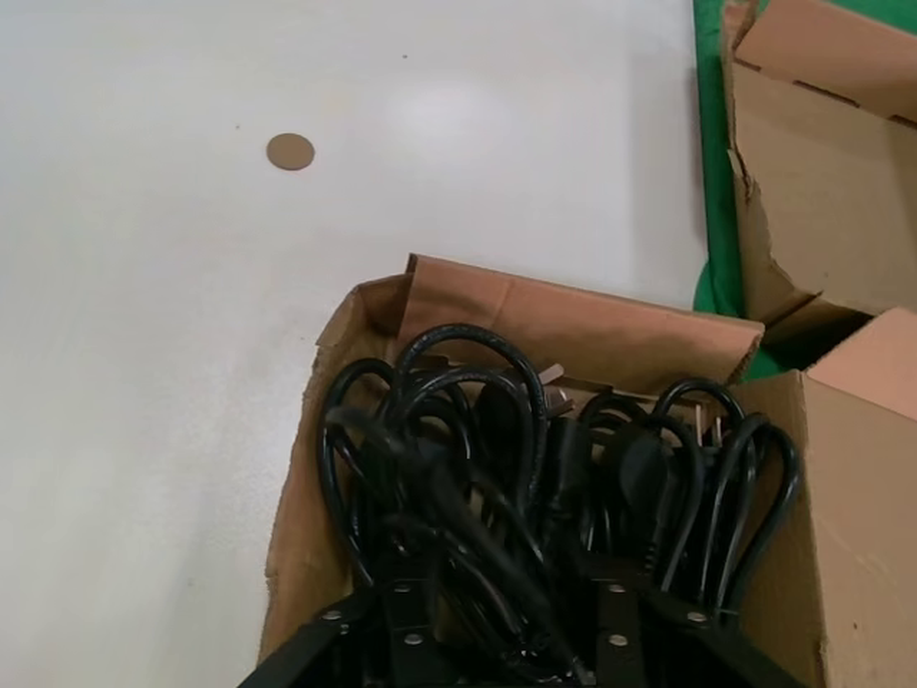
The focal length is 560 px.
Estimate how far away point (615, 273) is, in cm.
33.2
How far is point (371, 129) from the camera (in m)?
0.336
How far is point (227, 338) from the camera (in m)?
0.271
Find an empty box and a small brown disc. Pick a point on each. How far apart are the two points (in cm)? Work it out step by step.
Empty box: at (823, 174), depth ≈ 39.8 cm
Small brown disc: at (288, 151), depth ≈ 31.8 cm
Difference in the image plane ≈ 35.7 cm
Depth difference = 39.8 - 31.8 = 8.0 cm
Straight-line distance = √(difference in the image plane² + depth difference²) = √(35.7² + 8.0²) = 36.6 cm
